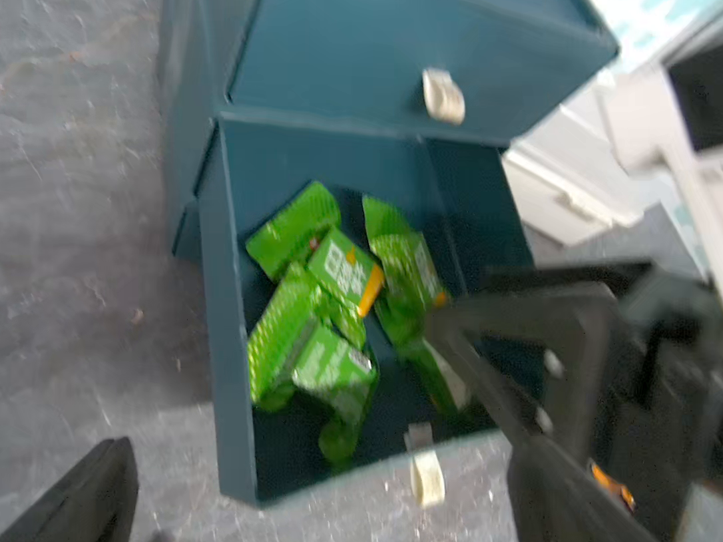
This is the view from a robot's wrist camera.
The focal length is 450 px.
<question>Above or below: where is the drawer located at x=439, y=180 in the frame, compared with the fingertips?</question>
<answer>The drawer located at x=439, y=180 appears above the fingertips in the frame.</answer>
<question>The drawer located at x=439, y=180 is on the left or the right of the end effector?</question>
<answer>The answer is right.</answer>
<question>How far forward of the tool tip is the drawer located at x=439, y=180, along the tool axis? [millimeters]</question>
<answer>239 mm ahead.</answer>
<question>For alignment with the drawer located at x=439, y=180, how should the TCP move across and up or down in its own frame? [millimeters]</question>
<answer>The gripper should go 91 mm to the right and 37 mm down.</answer>
